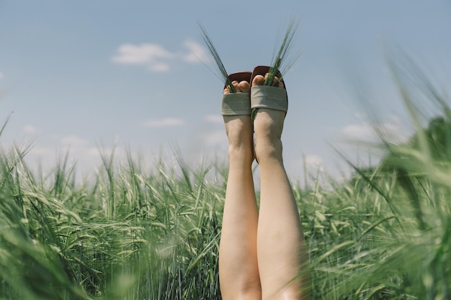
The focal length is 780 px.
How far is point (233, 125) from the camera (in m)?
1.853
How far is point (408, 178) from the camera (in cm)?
122.7
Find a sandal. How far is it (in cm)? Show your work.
Location: (268, 93)
Edges: (254, 68), (285, 112)
Span in pixels = sqrt((285 - 254)^2 + (112 - 68)^2) = 54 px
True span: about 12.5 cm
Distance from the camera = focal length * true span / span in pixels = 780 * 12.5 / 54 = 180.6 cm
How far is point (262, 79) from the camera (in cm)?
186.4
